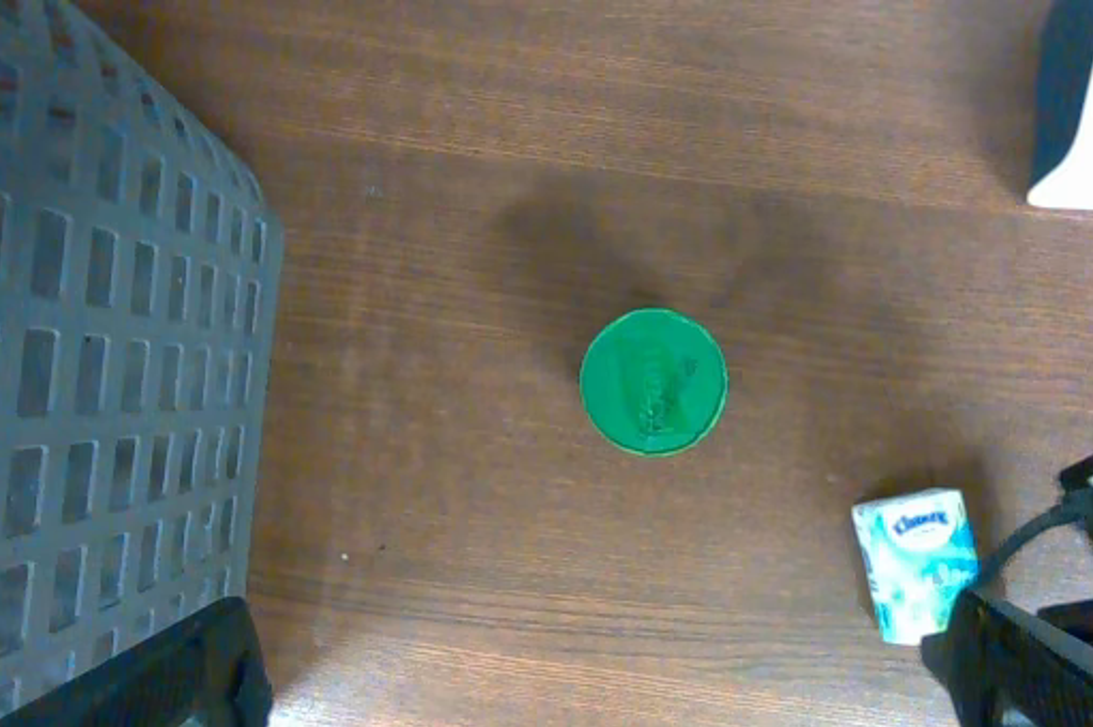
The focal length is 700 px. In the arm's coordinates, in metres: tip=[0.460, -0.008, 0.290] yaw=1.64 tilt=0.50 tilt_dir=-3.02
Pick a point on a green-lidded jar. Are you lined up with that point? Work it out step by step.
Green-lidded jar: pixel (655, 373)
Spot straight below the gripper: (621, 472)
Error right in the image ≈ 0.015 m
Error up in the image ≈ 0.050 m
Image right, in the arm's axes = (cos(yaw), sin(yaw)) = (cos(1.64), sin(1.64)) = (-0.069, 0.998)
Image up, in the arm's axes = (-sin(yaw), cos(yaw)) = (-0.998, -0.069)
Move = error right × image right + error up × image up = 0.015 × (-0.069, 0.998) + 0.050 × (-0.998, -0.069) = (-0.051, 0.012) m
Goal = tip + move = (0.460, -0.008) + (-0.051, 0.012) = (0.409, 0.004) m
Length of the move = √((-0.051)² + 0.012²) = 0.052 m
Lined up (within 0.02 m)? 0.052 ≥ 0.02, so no
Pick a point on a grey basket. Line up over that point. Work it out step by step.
Grey basket: pixel (103, 234)
Spot straight below the gripper: (621, 472)
Error right in the image ≈ -0.181 m
Error up in the image ≈ 0.092 m
Image right, in the arm's axes = (cos(yaw), sin(yaw)) = (cos(1.64), sin(1.64)) = (-0.069, 0.998)
Image up, in the arm's axes = (-sin(yaw), cos(yaw)) = (-0.998, -0.069)
Move = error right × image right + error up × image up = -0.181 × (-0.069, 0.998) + 0.092 × (-0.998, -0.069) = (-0.079, -0.187) m
Goal = tip + move = (0.460, -0.008) + (-0.079, -0.187) = (0.381, -0.195) m
Length of the move = √((-0.079)² + (-0.187)²) = 0.203 m
Lined up before moving (within 0.02 m)? 0.203 ≥ 0.02, so no
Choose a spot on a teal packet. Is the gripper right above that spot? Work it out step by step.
Teal packet: pixel (916, 542)
Spot straight below the gripper: (621, 472)
Error right in the image ≈ 0.153 m
Error up in the image ≈ -0.033 m
Image right, in the arm's axes = (cos(yaw), sin(yaw)) = (cos(1.64), sin(1.64)) = (-0.069, 0.998)
Image up, in the arm's axes = (-sin(yaw), cos(yaw)) = (-0.998, -0.069)
Move = error right × image right + error up × image up = 0.153 × (-0.069, 0.998) + (-0.033) × (-0.998, -0.069) = (0.022, 0.155) m
Goal = tip + move = (0.460, -0.008) + (0.022, 0.155) = (0.482, 0.147) m
Length of the move = √(0.022² + 0.155²) = 0.157 m
Lined up (within 0.02 m)? 0.157 ≥ 0.02, so no
